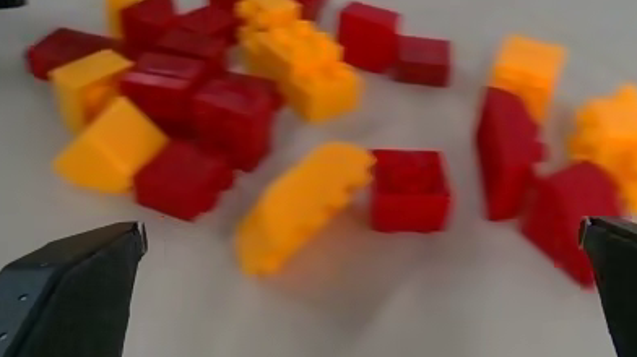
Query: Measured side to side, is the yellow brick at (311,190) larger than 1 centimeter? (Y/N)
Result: Y
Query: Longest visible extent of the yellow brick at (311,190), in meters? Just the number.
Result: 0.065
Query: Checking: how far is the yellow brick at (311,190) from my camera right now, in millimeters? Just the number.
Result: 241
